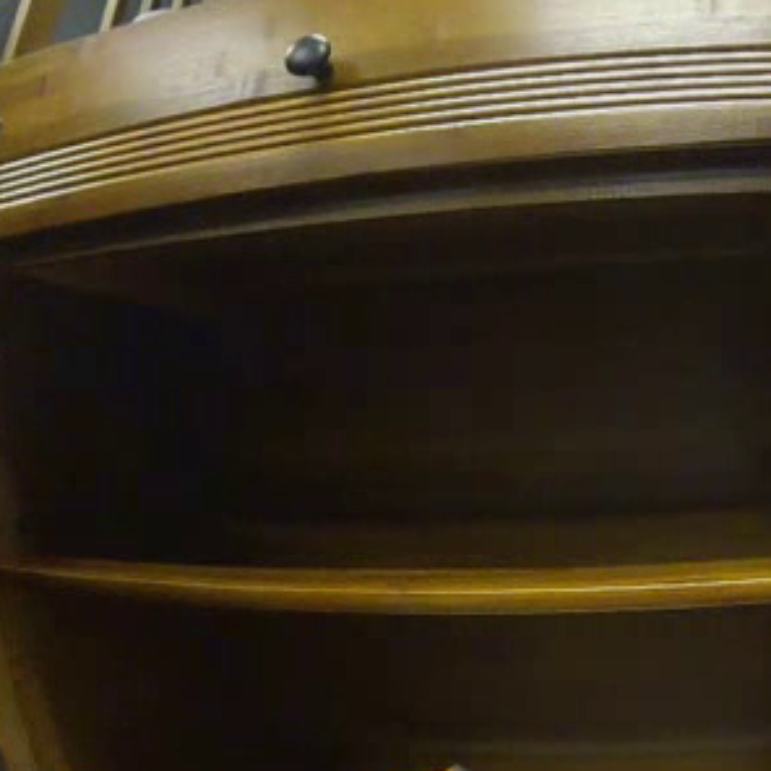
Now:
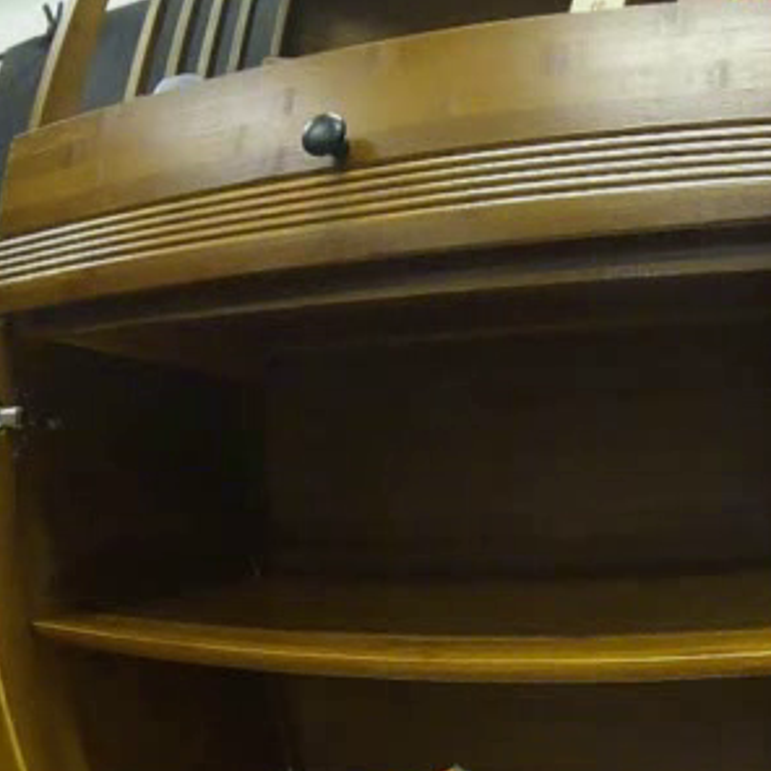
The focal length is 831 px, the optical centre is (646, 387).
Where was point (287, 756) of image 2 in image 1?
[259, 698]
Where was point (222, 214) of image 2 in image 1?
[200, 137]
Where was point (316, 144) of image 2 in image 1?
[299, 65]
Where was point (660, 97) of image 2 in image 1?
[648, 22]
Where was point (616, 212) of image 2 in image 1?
[603, 132]
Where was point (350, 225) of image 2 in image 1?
[332, 145]
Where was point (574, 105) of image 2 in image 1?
[561, 29]
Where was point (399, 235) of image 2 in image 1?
[383, 154]
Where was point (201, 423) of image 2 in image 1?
[171, 364]
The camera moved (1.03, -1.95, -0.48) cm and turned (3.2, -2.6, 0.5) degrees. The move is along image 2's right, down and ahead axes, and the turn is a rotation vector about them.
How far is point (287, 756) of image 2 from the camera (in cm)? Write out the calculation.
In image 1: (259, 698)
Lens distortion: too large to triangulate
Estimated depth ≈ 75.1 cm
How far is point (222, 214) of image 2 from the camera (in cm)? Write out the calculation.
In image 1: (200, 137)
Lens distortion: too large to triangulate
Estimated depth ≈ 41.1 cm
